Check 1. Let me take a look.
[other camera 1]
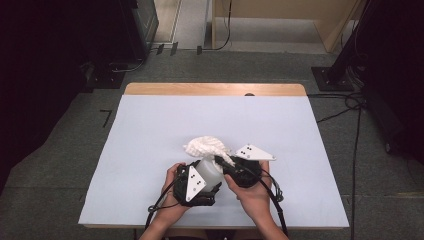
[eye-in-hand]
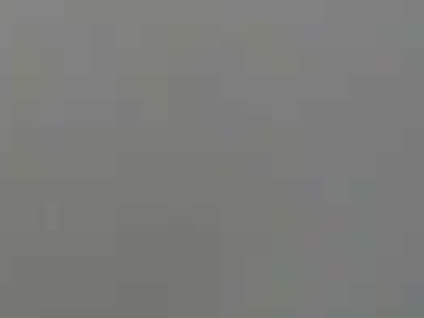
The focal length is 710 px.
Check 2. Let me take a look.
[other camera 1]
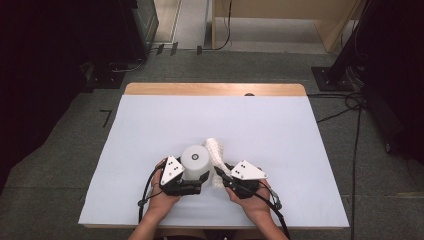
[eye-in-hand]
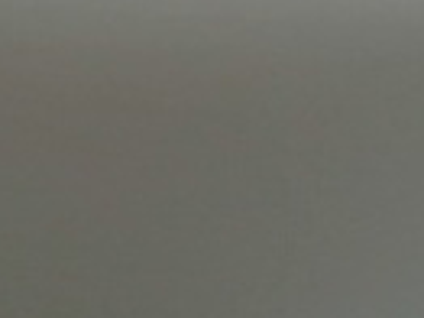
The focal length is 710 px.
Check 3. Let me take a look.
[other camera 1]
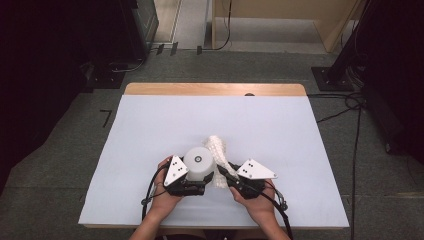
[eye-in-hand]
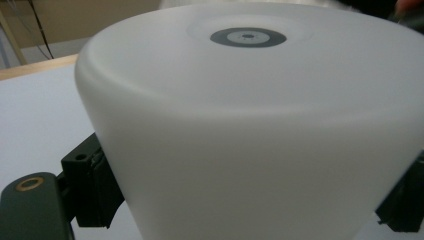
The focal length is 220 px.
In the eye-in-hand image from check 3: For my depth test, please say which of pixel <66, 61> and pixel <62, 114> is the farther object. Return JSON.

{"estimate": "pixel <66, 61>"}

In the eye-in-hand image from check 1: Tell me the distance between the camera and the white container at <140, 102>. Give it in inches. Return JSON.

{"estimate_in": 2.2}

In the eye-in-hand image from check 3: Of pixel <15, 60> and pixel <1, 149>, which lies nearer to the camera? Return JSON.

{"estimate": "pixel <1, 149>"}

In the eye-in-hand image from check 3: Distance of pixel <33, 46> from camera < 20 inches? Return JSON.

{"estimate": false}

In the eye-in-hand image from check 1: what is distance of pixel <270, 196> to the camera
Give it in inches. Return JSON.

{"estimate_in": 2.4}

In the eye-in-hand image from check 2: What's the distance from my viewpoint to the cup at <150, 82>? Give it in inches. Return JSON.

{"estimate_in": 1.7}

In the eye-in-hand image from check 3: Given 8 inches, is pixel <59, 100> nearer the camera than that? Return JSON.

{"estimate": false}

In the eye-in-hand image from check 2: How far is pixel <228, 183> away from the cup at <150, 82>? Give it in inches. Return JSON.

{"estimate_in": 0.4}

